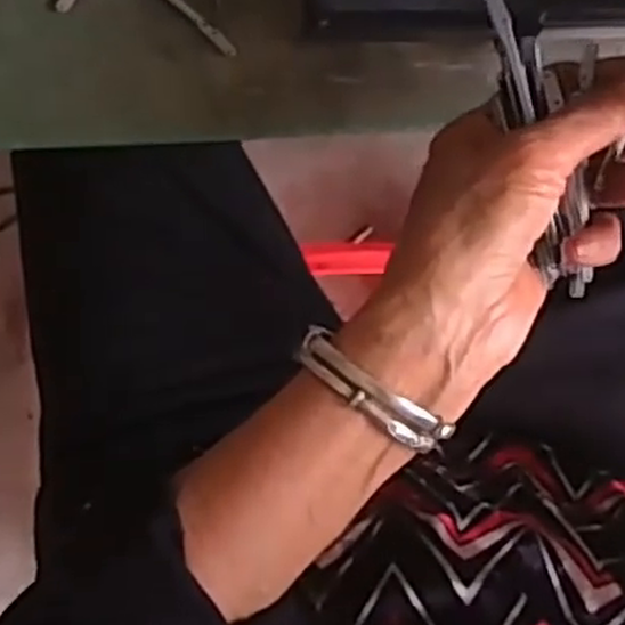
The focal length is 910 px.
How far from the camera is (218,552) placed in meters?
0.307

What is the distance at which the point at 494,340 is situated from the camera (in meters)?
0.308

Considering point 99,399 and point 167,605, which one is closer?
point 167,605

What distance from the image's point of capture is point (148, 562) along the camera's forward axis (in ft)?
0.989

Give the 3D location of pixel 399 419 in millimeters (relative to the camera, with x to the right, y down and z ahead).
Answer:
(29, 35, 302)

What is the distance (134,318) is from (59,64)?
0.170 meters

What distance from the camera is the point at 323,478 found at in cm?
30.8

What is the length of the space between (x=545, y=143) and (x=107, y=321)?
31.1 cm

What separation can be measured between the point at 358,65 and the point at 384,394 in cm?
19.0

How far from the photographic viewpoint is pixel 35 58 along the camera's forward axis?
1.373ft

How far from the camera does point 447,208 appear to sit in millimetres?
300

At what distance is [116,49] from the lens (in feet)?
1.377

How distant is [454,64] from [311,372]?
192 mm

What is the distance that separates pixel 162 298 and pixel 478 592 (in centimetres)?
26.8

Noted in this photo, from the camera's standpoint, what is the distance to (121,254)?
0.539 metres

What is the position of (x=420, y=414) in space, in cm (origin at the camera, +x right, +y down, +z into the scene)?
(3.6, 3.4, 30.3)

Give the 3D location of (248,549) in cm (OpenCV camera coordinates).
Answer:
(-2.1, 7.9, 31.0)

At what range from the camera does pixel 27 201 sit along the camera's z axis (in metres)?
0.525

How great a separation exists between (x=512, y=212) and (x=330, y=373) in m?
0.081
